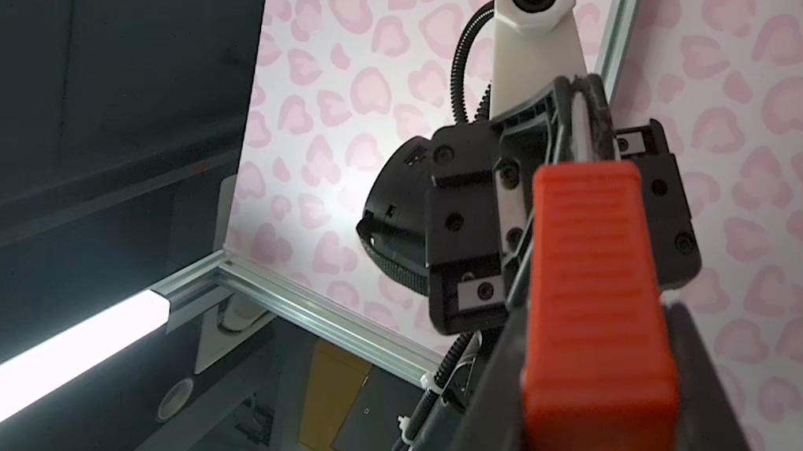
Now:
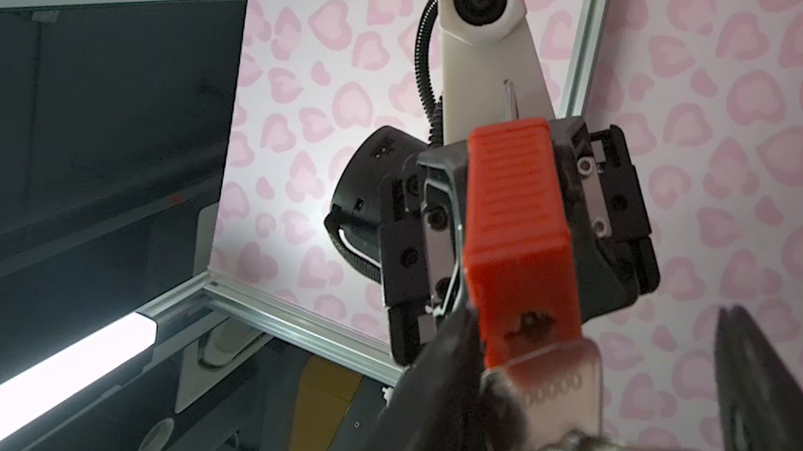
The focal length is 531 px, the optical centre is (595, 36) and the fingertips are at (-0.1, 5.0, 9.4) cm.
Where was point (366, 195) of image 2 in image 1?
[399, 202]
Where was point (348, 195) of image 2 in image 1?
[380, 202]
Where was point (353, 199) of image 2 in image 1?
[385, 205]
